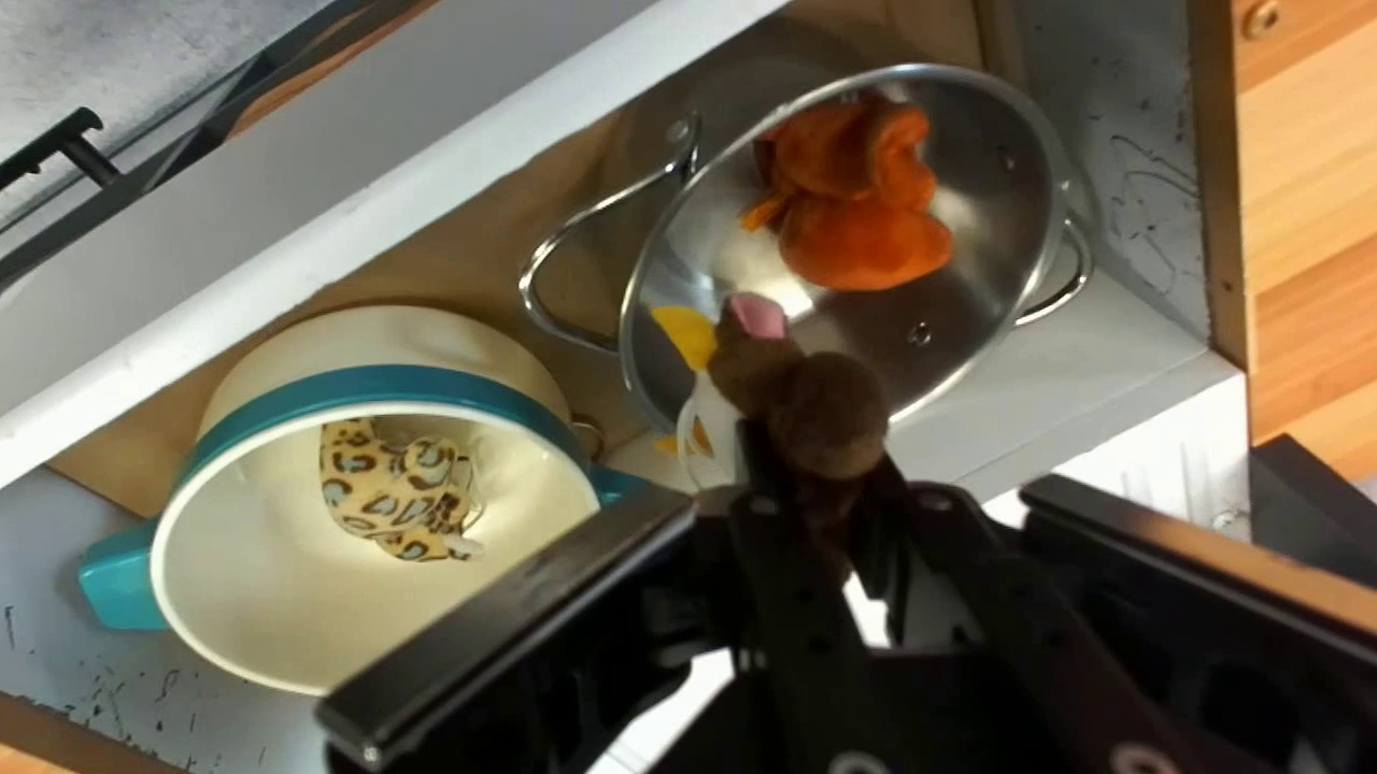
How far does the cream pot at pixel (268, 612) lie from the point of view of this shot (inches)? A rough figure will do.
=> ~10in
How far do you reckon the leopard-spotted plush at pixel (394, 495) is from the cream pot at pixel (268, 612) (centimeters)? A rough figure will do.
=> ~6cm
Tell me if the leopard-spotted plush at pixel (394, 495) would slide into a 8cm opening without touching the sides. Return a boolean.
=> true
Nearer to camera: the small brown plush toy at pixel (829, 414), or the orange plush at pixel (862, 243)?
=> the small brown plush toy
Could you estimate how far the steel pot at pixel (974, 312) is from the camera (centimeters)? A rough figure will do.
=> ~24cm
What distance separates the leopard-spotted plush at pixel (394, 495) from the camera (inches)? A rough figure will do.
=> ~10in
